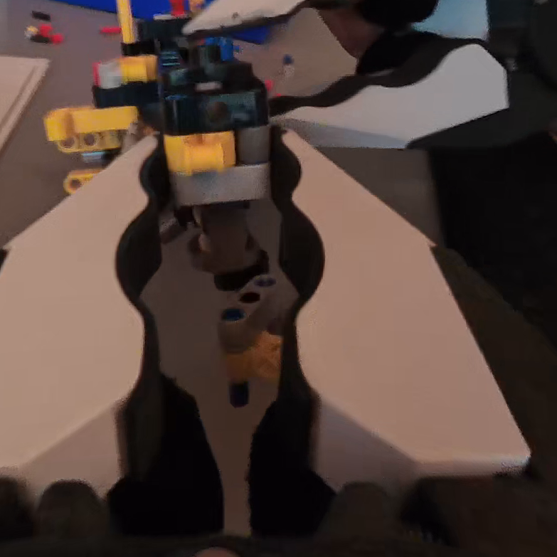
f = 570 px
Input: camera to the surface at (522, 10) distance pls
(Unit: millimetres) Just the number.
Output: 184
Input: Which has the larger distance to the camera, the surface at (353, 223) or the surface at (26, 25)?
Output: surface at (26, 25)
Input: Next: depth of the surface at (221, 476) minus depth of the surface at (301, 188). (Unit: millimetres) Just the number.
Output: 113
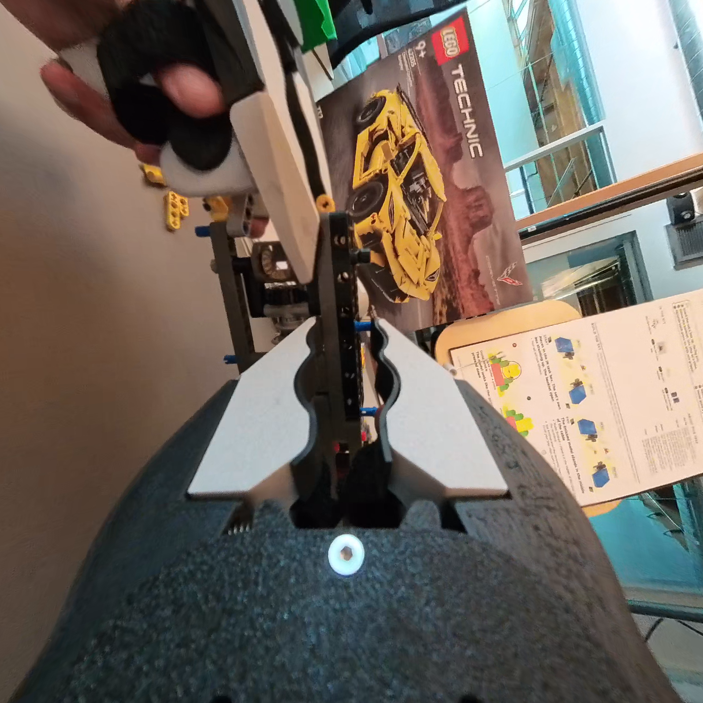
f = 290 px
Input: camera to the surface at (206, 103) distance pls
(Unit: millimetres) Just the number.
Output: 104
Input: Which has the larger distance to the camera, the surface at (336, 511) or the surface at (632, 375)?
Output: surface at (632, 375)
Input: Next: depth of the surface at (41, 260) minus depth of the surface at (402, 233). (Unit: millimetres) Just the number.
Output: -294
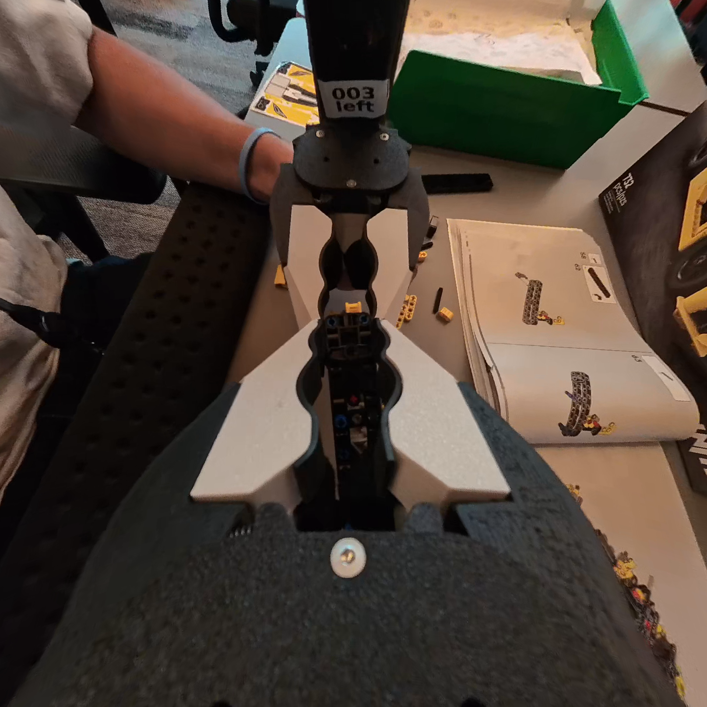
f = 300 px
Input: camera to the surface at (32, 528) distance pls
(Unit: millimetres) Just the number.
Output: 204
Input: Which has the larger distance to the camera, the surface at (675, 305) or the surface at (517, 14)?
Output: surface at (517, 14)
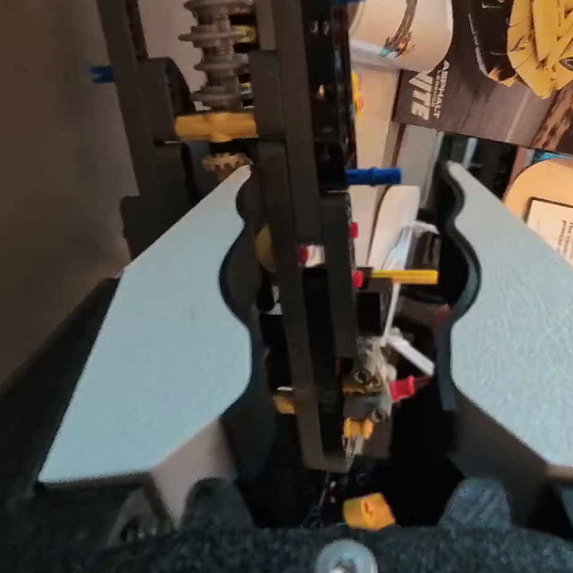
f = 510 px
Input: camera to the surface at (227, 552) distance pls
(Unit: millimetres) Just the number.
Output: 56
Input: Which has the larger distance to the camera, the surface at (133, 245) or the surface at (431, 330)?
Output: surface at (431, 330)
